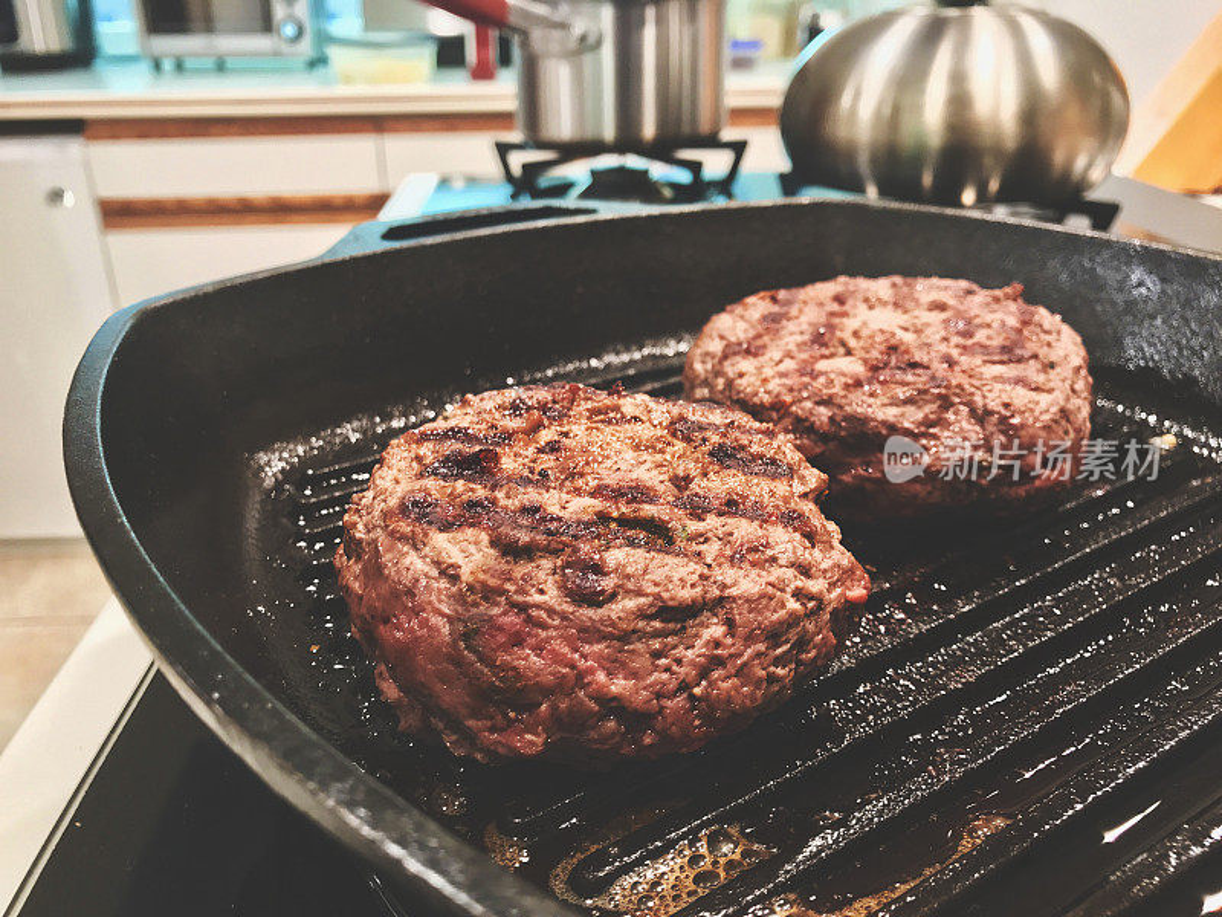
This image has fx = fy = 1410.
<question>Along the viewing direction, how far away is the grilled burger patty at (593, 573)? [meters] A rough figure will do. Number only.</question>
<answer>0.29</answer>
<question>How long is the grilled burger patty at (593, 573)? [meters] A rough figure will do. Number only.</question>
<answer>0.11</answer>
